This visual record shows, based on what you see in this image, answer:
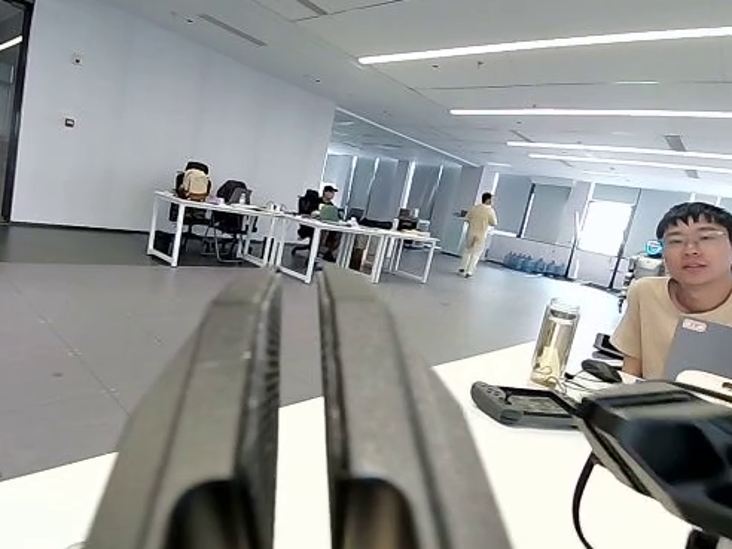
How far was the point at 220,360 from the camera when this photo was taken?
0.063 metres

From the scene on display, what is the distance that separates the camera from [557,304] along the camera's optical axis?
1.018 m

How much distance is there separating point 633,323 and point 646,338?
59 mm

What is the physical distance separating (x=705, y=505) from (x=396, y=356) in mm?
112

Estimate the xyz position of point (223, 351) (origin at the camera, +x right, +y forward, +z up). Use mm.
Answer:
(-21, 65, -11)

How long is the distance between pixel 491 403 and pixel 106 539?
0.850 m

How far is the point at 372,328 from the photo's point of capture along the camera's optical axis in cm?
6.7

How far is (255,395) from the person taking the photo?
0.060 metres

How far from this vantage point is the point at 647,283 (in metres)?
1.257

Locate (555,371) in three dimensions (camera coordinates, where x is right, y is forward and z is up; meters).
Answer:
(0.403, 1.005, -0.207)

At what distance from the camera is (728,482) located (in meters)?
0.125

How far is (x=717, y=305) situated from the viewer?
3.718 feet

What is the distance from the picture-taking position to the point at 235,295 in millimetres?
74

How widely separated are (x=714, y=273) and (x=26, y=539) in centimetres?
133.4

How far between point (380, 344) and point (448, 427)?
0.047 ft

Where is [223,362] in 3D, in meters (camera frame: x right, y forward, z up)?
(-0.020, 0.063, -0.013)

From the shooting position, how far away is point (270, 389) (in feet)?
0.218

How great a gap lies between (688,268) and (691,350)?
0.204 m
